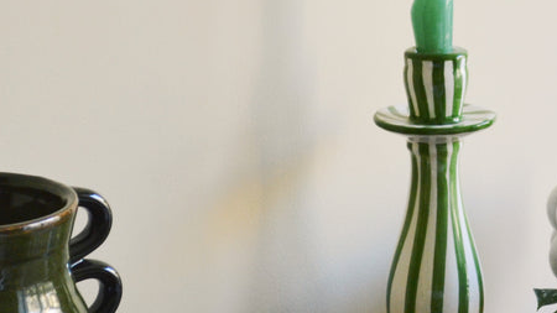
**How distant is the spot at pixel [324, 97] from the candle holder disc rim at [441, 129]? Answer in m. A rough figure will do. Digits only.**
0.1

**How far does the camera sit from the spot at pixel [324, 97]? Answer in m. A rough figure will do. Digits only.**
1.3

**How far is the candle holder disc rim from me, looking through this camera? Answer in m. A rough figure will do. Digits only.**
1.3

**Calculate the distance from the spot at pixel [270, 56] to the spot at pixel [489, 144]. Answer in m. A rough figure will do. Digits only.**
0.2

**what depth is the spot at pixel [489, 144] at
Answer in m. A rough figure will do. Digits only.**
1.4

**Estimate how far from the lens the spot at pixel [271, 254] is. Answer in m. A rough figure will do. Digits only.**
1.3

